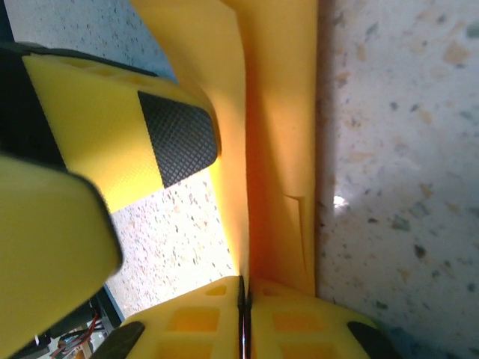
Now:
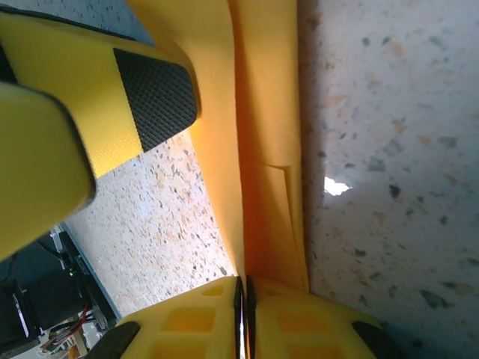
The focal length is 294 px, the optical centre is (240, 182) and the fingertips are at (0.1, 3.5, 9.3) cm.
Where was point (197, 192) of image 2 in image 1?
[215, 223]
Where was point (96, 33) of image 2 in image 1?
[121, 71]
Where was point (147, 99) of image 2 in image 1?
[169, 139]
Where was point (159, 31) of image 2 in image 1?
[185, 71]
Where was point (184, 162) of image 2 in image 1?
[202, 193]
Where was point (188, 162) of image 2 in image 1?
[207, 194]
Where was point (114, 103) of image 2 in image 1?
[136, 141]
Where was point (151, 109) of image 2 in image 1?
[173, 148]
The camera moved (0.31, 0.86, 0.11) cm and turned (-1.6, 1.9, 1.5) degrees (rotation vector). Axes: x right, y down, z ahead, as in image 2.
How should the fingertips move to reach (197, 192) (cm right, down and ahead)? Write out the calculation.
Match in image 1: (215, 223)
Lens distortion: small
With the camera's turn undone = (215, 223) rotated by (1.6, -1.9, -1.5) degrees = (206, 216)
Shift in y = 216 - 192 = 24 px
Pixels from centre = 216 - 182 = 34 px
Depth = (focal length * move down - pixels from centre * move ahead) / shift = (294 * 0.86 - 34 * 0.11) / 24 = (252.84 - 3.74) / 24 = 249.1 / 24 = 10.4 cm
Right of the camera = (x - centre x) * depth / focal length = (197 - 240) * 10.4 / 294 = -1.5 cm
Down from the camera = (y - centre y) * depth / focal length = (192 - 182) * 10.4 / 294 = 0.4 cm
Offset = (right, down, depth) - fingertips = (-1.5, 0.4, 10.4) - (0.1, 3.5, 9.3) = (-1.6, -3.1, 1.1) cm
Between the fingers? no
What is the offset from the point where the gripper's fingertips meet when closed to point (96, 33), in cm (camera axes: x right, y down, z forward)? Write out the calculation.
Match in image 1: (121, 71)
Lens distortion: small
With the camera's turn undone = (121, 71) rotated by (1.6, -1.9, -1.5) degrees = (105, 63)
Shift in y = 63 - 33 = 30 px
Pixels from centre = 63 - 182 = -119 px
Depth = (focal length * move down - pixels from centre * move ahead) / shift = (294 * 0.86 - (-119) * 0.11) / 30 = (252.84 - (-13.09)) / 30 = 265.93 / 30 = 8.9 cm
Right of the camera = (x - centre x) * depth / focal length = (96 - 240) * 8.9 / 294 = -4.4 cm
Down from the camera = (y - centre y) * depth / focal length = (33 - 182) * 8.9 / 294 = -4.5 cm
Offset = (right, down, depth) - fingertips = (-4.4, -4.5, 8.9) - (0.1, 3.5, 9.3) = (-4.5, -8.0, -0.4) cm
Between the fingers? no
